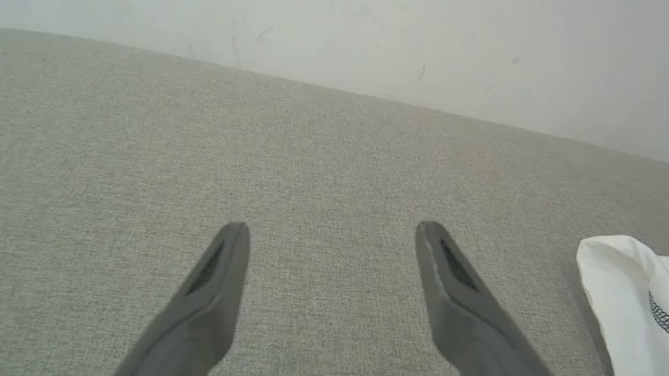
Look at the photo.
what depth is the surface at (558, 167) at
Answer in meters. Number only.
0.413
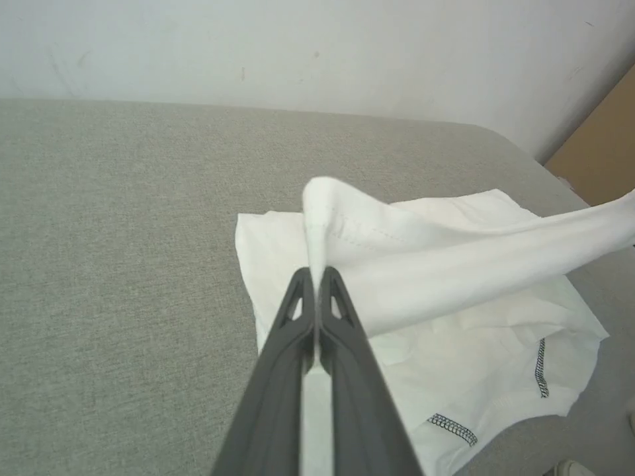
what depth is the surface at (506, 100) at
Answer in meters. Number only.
0.821
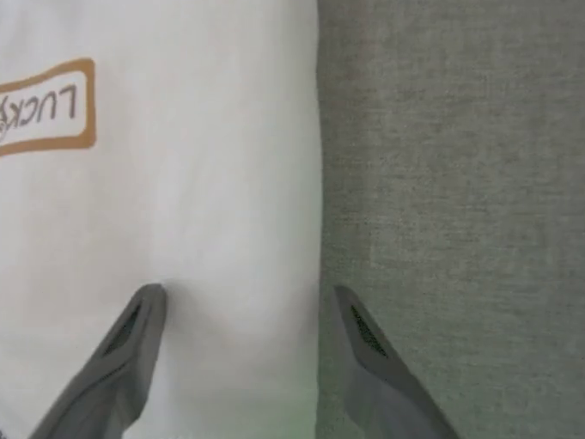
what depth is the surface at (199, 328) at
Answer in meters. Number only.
0.102
